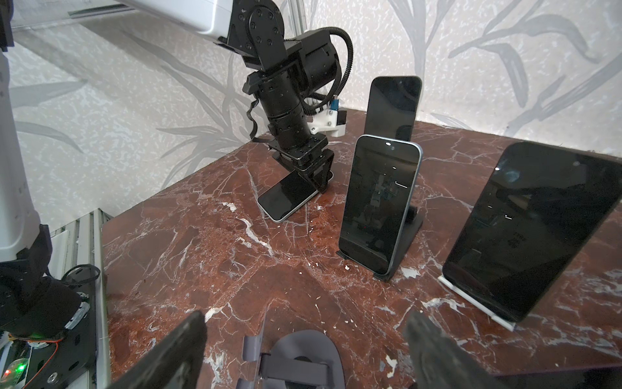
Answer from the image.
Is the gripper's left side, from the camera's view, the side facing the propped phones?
no

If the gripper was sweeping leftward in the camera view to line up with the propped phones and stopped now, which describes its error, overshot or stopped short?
overshot

